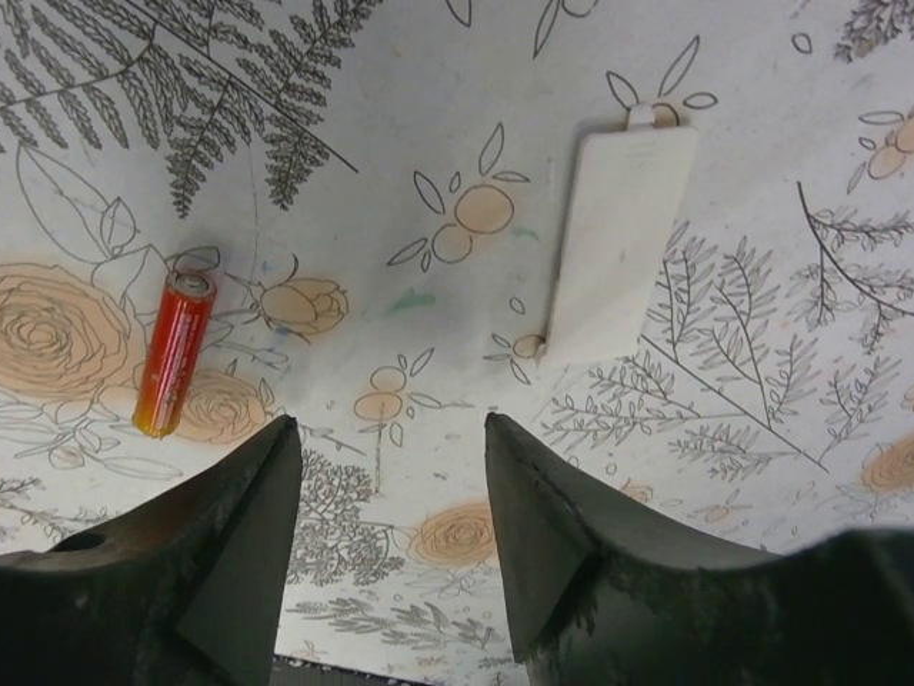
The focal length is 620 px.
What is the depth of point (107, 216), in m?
0.12
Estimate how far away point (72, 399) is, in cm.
14.6
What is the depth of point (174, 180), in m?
0.11
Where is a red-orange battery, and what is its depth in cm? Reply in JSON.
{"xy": [190, 292], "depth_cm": 12.9}
